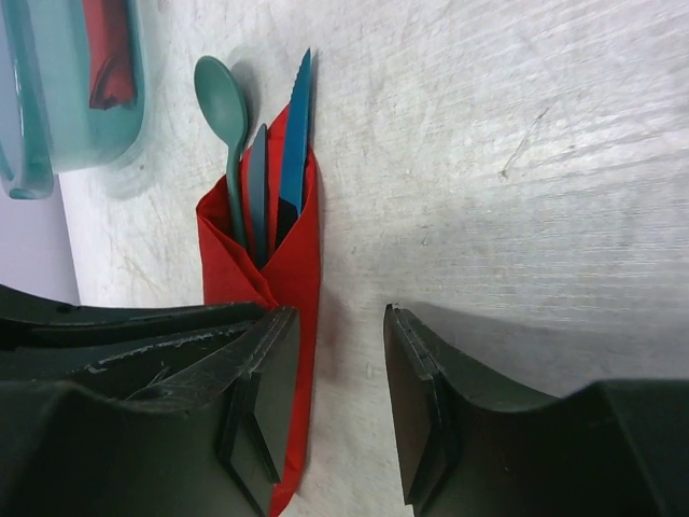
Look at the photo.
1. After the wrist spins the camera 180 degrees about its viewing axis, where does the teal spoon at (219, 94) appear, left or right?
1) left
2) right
2) right
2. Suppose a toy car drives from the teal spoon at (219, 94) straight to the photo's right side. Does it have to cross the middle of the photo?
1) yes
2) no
1) yes
